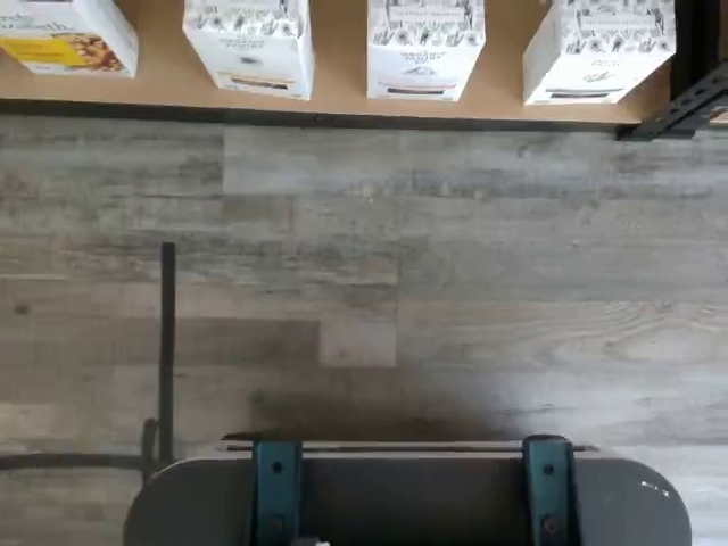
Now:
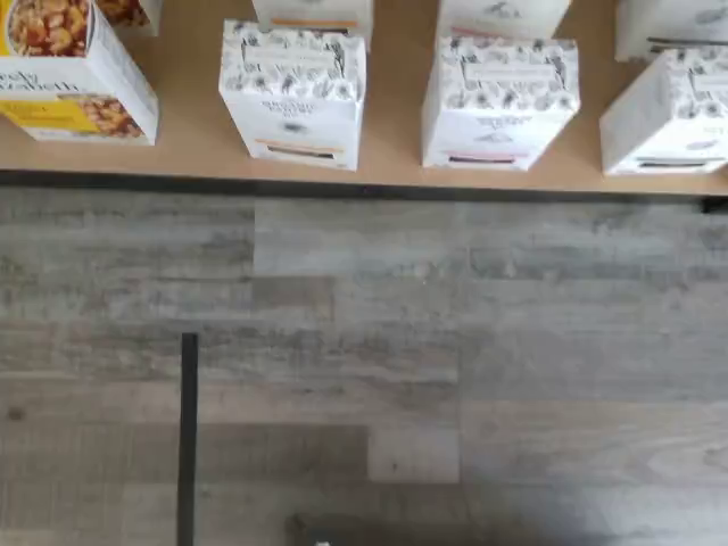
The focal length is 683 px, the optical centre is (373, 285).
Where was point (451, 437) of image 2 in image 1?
[391, 330]
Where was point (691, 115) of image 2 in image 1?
[577, 50]
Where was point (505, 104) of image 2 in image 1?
[422, 41]
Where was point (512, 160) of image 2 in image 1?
[442, 91]
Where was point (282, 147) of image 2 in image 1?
[243, 78]
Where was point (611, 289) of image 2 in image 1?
[531, 207]
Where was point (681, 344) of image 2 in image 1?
[589, 253]
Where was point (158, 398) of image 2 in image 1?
[142, 296]
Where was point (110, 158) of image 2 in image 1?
[96, 88]
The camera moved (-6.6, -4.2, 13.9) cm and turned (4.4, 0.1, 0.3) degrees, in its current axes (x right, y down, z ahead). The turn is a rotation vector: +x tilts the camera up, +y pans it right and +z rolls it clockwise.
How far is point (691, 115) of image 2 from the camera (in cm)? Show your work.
In image 1: (577, 50)
Lens distortion: small
With the camera's turn undone = (577, 50) rotated by (-4.4, -0.1, -0.3) degrees = (570, 106)
Parallax in x = 570 - 691 = -121 px
Pixels from centre = 570 - 373 = 197 px
Depth = (focal length * move right - pixels from centre * move ahead) / parallax = (683 * (-6.6) - 197 * 13.9) / (-121) = (-4507.8 - 2738.3) / (-121) = -7246.1 / (-121) = 59.9 cm
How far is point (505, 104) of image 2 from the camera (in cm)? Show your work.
In image 1: (422, 41)
Lens distortion: small
With the camera's turn undone = (422, 41) rotated by (-4.4, -0.1, -0.3) degrees = (419, 98)
Parallax in x = 419 - 505 = -86 px
Pixels from centre = 419 - 373 = 46 px
Depth = (focal length * move right - pixels from centre * move ahead) / parallax = (683 * (-6.6) - 46 * 13.9) / (-86) = (-4507.8 - 639.4) / (-86) = -5147.2 / (-86) = 59.9 cm
